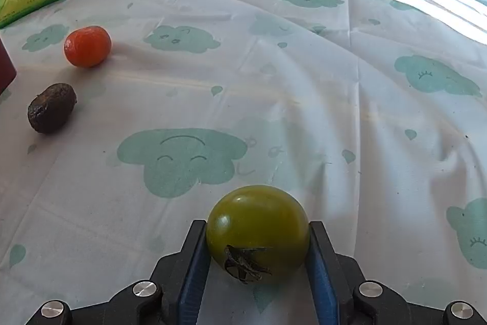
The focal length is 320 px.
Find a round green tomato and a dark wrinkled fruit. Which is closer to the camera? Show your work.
Round green tomato: at (256, 227), depth ≈ 10.1 cm
Dark wrinkled fruit: at (49, 112), depth ≈ 15.8 cm
Comparison: 10.1 < 15.8
Answer: round green tomato
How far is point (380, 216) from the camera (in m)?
0.133
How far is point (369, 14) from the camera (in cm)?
26.3
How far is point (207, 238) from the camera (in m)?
0.110
